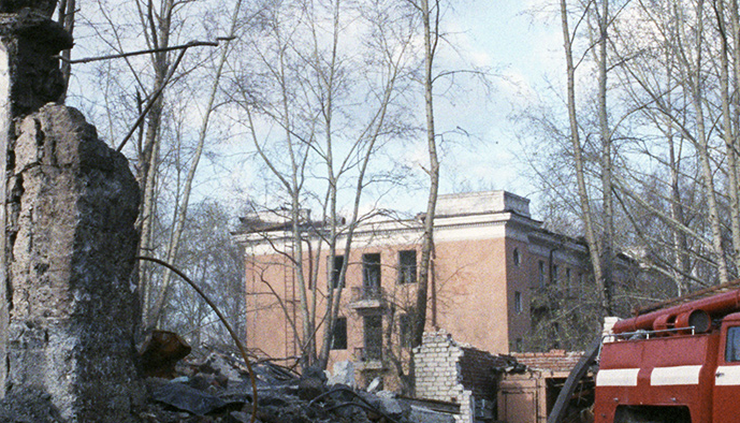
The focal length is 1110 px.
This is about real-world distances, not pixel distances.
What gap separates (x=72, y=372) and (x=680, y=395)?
24.4 feet

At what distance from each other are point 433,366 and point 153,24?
9.70 meters

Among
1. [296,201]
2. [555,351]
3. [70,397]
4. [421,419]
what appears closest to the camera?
[70,397]

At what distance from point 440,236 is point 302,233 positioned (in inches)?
258

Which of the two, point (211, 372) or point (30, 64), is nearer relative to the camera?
point (30, 64)

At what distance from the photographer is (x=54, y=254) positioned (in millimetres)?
6416

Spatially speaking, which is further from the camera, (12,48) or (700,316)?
(700,316)

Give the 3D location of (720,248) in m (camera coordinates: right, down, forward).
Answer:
(6.09, 0.66, 19.54)

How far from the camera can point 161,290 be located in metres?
27.0

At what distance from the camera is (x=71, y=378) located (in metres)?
6.30

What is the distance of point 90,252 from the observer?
6505 mm

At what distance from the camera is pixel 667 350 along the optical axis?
12.2 m

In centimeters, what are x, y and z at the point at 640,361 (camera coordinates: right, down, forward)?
(311, 173, 1285)

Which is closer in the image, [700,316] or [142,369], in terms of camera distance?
[142,369]

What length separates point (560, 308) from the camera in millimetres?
35148

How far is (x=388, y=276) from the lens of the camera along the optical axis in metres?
42.3

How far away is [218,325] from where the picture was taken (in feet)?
149

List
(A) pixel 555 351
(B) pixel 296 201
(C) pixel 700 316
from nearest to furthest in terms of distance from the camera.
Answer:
(C) pixel 700 316 → (A) pixel 555 351 → (B) pixel 296 201

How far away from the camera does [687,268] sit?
24.4 metres

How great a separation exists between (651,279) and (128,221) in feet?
90.4

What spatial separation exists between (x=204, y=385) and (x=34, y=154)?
418 cm

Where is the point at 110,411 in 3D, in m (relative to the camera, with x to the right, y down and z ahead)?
(-1.55, 1.19, 6.53)

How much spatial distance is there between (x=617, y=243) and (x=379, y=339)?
1605 centimetres
